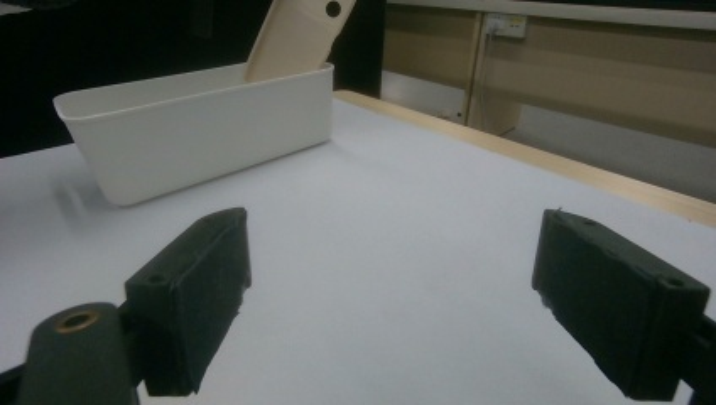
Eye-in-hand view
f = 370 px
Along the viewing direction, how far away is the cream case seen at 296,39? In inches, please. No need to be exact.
The depth is 17 in.
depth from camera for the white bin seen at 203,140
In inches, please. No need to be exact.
Depth: 14 in.
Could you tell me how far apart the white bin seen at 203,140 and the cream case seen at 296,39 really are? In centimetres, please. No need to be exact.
Just about 17 cm.
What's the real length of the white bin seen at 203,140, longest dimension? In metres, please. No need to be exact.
Approximately 0.25 m.
